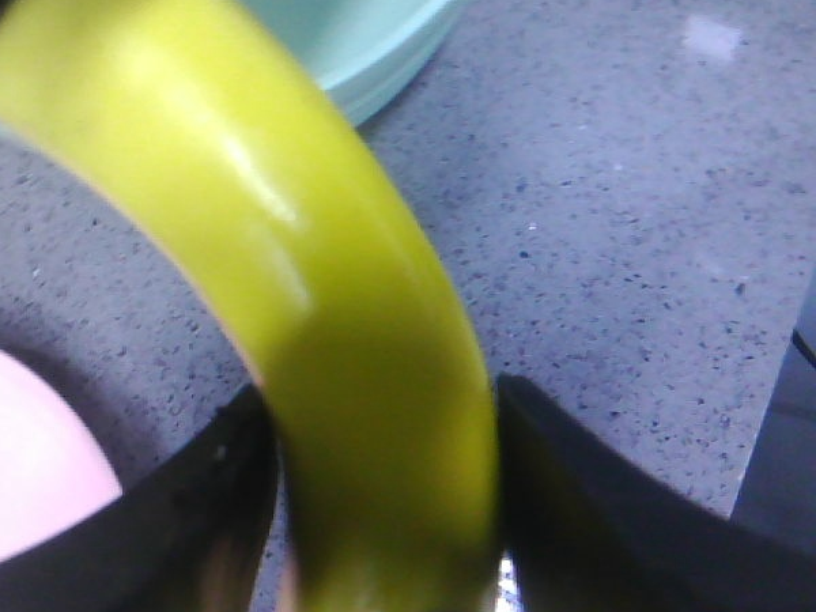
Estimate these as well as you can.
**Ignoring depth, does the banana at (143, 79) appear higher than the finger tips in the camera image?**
Yes

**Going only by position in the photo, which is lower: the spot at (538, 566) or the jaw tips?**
The spot at (538, 566)

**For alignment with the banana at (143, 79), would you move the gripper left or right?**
Left

